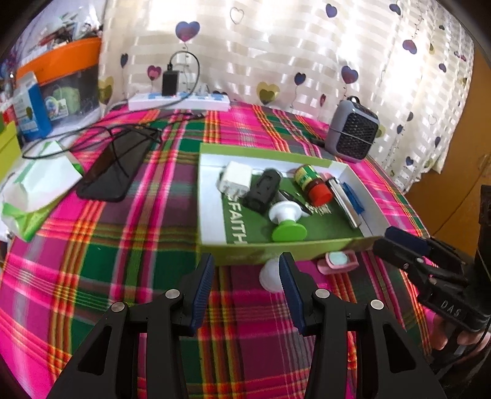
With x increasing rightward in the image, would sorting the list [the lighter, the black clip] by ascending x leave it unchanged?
no
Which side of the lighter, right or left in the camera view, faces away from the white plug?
right
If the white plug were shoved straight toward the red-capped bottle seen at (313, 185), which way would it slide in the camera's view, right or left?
right
